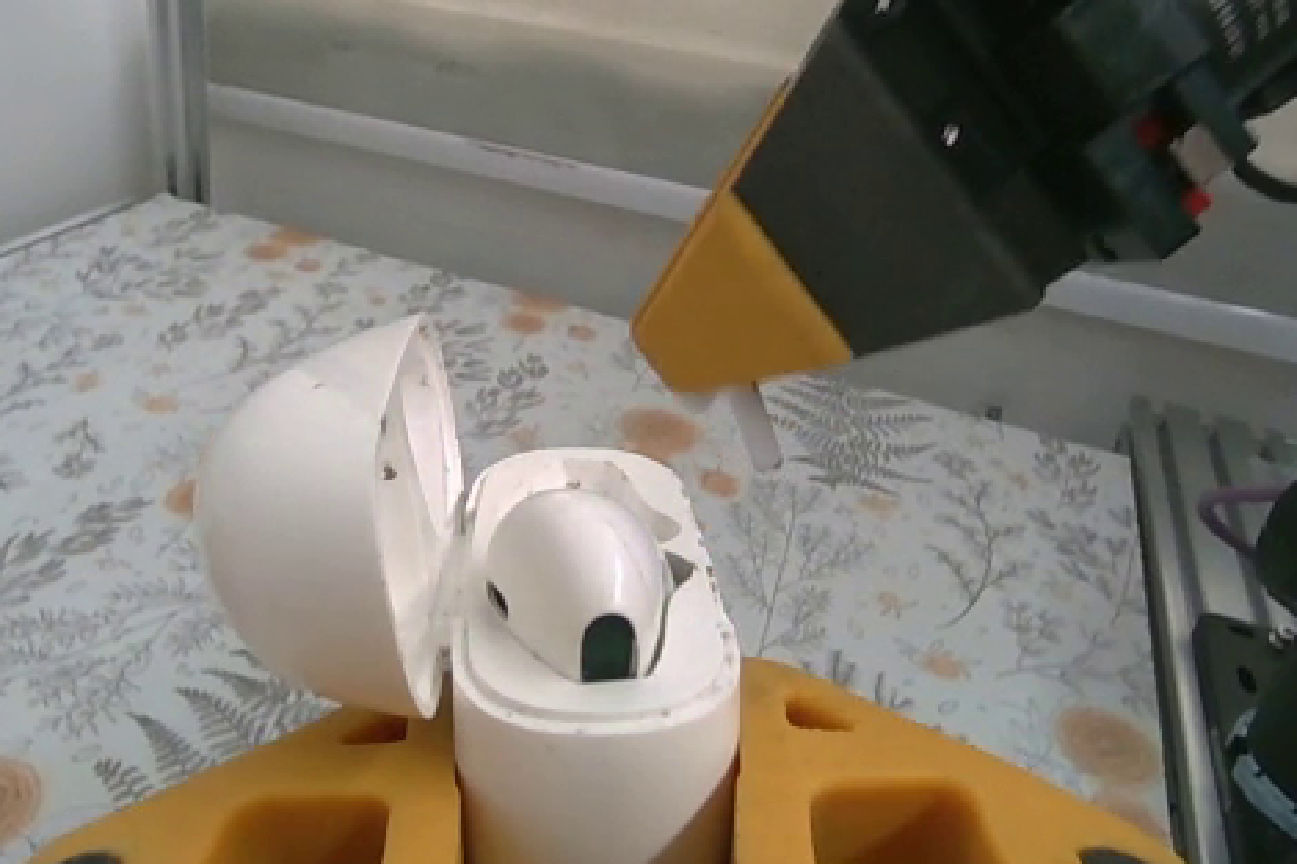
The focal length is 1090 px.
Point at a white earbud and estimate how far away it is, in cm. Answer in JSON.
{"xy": [575, 567], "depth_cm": 7.1}
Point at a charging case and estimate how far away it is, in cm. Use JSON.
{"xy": [343, 525], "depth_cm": 7.0}
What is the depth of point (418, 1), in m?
0.83
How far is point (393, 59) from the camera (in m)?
0.85
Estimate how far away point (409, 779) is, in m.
0.07
